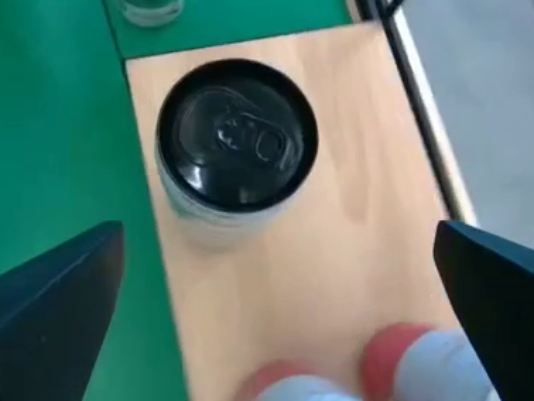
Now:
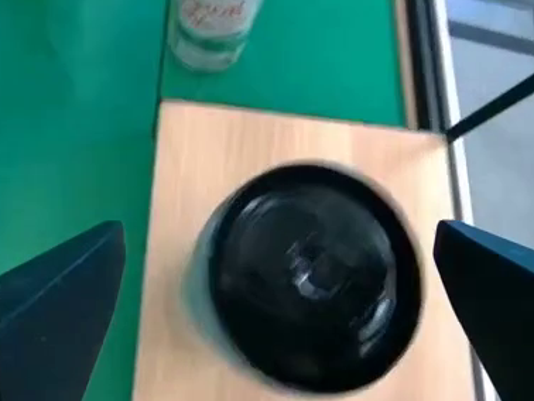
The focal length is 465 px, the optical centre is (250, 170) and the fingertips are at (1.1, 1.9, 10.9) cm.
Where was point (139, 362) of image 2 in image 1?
[168, 276]
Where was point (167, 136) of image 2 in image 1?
[139, 93]
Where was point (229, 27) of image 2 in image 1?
out of view
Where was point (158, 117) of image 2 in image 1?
[128, 79]
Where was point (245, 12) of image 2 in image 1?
out of view
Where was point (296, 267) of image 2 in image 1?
[218, 133]
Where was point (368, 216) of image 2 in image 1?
[278, 96]
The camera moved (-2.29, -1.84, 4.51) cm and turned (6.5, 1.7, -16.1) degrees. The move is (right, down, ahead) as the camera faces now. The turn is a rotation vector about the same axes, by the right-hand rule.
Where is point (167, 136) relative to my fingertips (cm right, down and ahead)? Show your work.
Same point in image 1: (139, 93)
Lens distortion: small
Corrected for the turn = (139, 93) rotated by (-6.5, -1.7, 16.1) degrees = (145, 116)
Shift in x = 145 - 167 = -22 px
Pixels from centre = 145 - 250 = -105 px
Depth = (focal length * move right - pixels from centre * move ahead) / shift = (465 * (-2.29) - (-105) * 4.51) / (-22) = (-1064.85 - (-473.55)) / (-22) = -591.3 / (-22) = 26.9 cm
Right of the camera = (x - centre x) * depth / focal length = (167 - 250) * 26.9 / 465 = -4.8 cm
Down from the camera = (y - centre y) * depth / focal length = (136 - 170) * 26.9 / 465 = -2.0 cm
From the fingertips = (right, down, depth) - fingertips = (-4.8, -2.0, 26.9) - (1.1, 1.9, 10.9) = (-5.9, -3.9, 16.0) cm
Between the fingers? no
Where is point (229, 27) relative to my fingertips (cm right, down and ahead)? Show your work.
Same point in image 1: out of view, so can't triangulate
Estimated depth ≈ 28.6 cm
Right of the camera = (x - centre x) * depth / focal length = (229 - 250) * 28.6 / 465 = -1.3 cm
Down from the camera = (y - centre y) * depth / focal length = (27 - 170) * 28.6 / 465 = -8.8 cm
From the fingertips = (right, down, depth) - fingertips = (-1.3, -8.8, 28.6) - (1.1, 1.9, 10.9) = (-2.4, -10.7, 17.7) cm
Between the fingers? no
